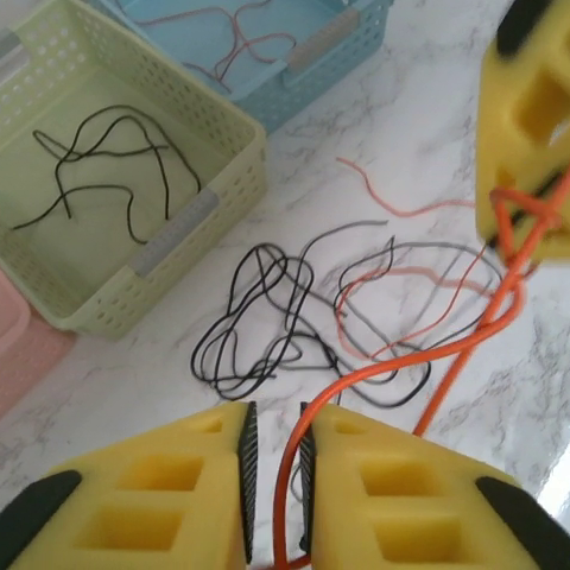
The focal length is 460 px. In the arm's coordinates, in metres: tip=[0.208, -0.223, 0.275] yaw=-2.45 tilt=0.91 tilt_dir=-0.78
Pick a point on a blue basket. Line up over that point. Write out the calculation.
Blue basket: at (339, 32)
Spot straight below the gripper: (324, 463)
Gap right in the image ≈ 0.024 m
Gap up in the image ≈ 0.337 m
Image right, in the arm's axes = (cos(yaw), sin(yaw)) = (cos(-2.45), sin(-2.45)) = (-0.770, -0.638)
Image up, in the arm's axes = (-sin(yaw), cos(yaw)) = (0.638, -0.770)
Move = gap right × image right + gap up × image up = 0.024 × (-0.770, -0.638) + 0.337 × (0.638, -0.770) = (0.197, -0.275) m
New position = tip + move = (0.208, -0.223) + (0.197, -0.275) = (0.405, -0.498) m
Length of the move = √(0.197² + (-0.275)²) = 0.338 m
Lined up before moving (within 0.02 m)? 0.338 ≥ 0.02, so no
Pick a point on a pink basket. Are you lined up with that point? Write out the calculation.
Pink basket: at (0, 350)
Spot straight below the gripper: (324, 463)
Gap right in the image ≈ -0.214 m
Gap up in the image ≈ 0.066 m
Image right, in the arm's axes = (cos(yaw), sin(yaw)) = (cos(-2.45), sin(-2.45)) = (-0.770, -0.638)
Image up, in the arm's axes = (-sin(yaw), cos(yaw)) = (0.638, -0.770)
Move = gap right × image right + gap up × image up = -0.214 × (-0.770, -0.638) + 0.066 × (0.638, -0.770) = (0.207, 0.086) m
New position = tip + move = (0.208, -0.223) + (0.207, 0.086) = (0.415, -0.137) m
Length of the move = √(0.207² + 0.086²) = 0.224 m
Lined up (within 0.02 m)? 0.224 ≥ 0.02, so no
